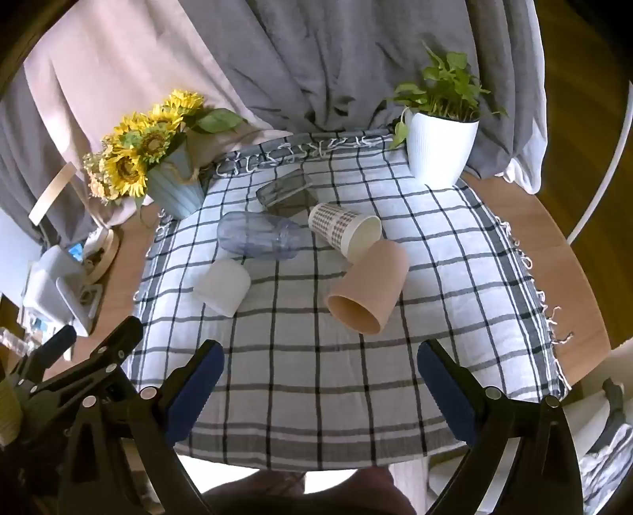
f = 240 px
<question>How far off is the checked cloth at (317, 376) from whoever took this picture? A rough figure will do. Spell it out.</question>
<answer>Twenty-eight centimetres</answer>
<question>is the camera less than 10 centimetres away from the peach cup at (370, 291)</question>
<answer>Nope</answer>
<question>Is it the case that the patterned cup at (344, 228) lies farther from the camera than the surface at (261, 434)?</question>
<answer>Yep</answer>
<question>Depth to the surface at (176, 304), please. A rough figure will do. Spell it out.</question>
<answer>Thirty-seven centimetres</answer>
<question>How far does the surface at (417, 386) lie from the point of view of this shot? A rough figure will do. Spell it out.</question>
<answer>Twenty-five centimetres</answer>
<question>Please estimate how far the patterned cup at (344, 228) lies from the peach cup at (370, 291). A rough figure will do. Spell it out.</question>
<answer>Ten centimetres</answer>
